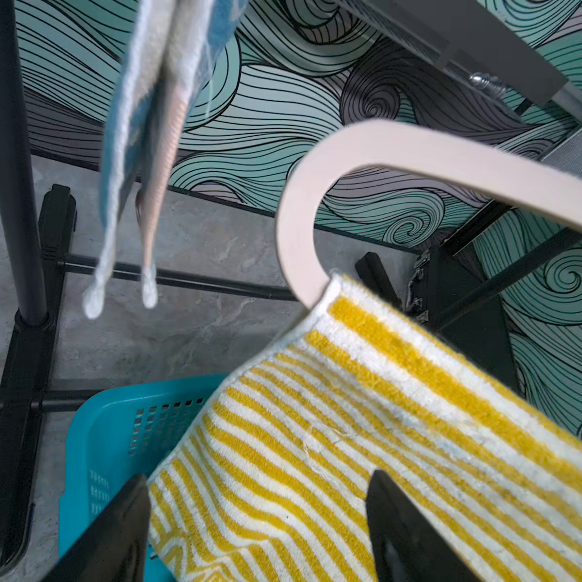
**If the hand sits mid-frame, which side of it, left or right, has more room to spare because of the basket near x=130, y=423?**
Right.

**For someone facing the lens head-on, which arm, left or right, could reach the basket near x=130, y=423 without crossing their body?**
Right.

